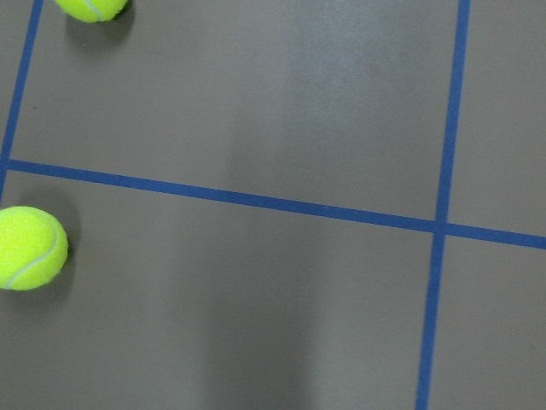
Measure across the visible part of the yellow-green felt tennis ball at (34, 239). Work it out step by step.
Actual span ≈ 6.4 cm
Edges: (34, 207), (34, 287)
Apparent span = 287 − 207 = 80 px
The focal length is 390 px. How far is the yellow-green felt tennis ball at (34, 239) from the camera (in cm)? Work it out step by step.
Depth = focal length × actual span ÷ apparent span = 390 × 6.4 ÷ 80 = 31.2 cm
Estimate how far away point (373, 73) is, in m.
0.347
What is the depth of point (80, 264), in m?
0.356
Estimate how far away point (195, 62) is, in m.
0.363
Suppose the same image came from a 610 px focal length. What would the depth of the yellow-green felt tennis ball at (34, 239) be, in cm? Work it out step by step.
Depth = focal length × actual span ÷ apparent span = 610 × 6.4 ÷ 80 = 48.8 cm
